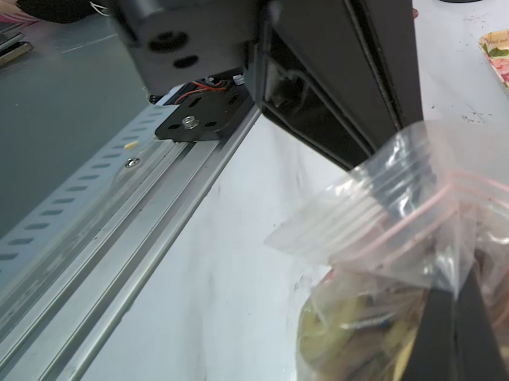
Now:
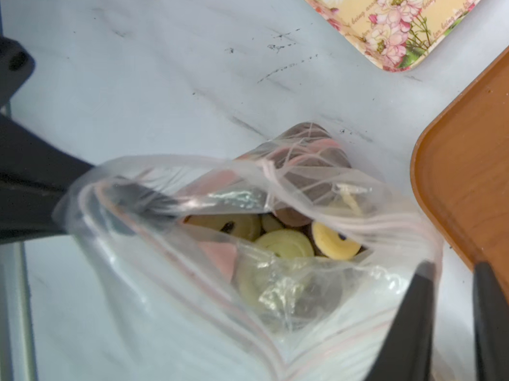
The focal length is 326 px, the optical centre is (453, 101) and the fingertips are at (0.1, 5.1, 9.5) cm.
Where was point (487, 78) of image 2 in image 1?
out of view
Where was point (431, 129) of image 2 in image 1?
out of view
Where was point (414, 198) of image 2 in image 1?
out of view
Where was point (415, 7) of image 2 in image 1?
out of view
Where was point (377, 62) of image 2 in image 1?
out of view
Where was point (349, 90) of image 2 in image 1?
out of view
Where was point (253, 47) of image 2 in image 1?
[450, 112]
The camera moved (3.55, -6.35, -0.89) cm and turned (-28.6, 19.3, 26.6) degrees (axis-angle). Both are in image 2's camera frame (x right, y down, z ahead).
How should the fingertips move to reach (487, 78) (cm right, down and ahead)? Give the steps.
In image 1: out of view, so can't triangulate
Depth by eye ≈ 22.3 cm
Right of the camera = (x − centre x) × depth / focal length = (487 − 453) × 22.3 / 326 = 2.3 cm
Down from the camera = (y − centre y) × depth / focal length = (78 − 101) × 22.3 / 326 = -1.6 cm
From the fingertips = (right, down, depth) − fingertips = (2.3, -1.6, 22.3) − (0.1, 5.1, 9.5) = (2.2, -6.7, 12.8) cm
Between the fingers? no
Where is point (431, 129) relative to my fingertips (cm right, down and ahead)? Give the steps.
In image 1: out of view, so can't triangulate
Depth by eye ≈ 21.3 cm
Right of the camera = (x − centre x) × depth / focal length = (431 − 453) × 21.3 / 326 = -1.4 cm
Down from the camera = (y − centre y) × depth / focal length = (129 − 101) × 21.3 / 326 = 1.8 cm
From the fingertips = (right, down, depth) − fingertips = (-1.4, 1.8, 21.3) − (0.1, 5.1, 9.5) = (-1.5, -3.3, 11.8) cm
Between the fingers? no
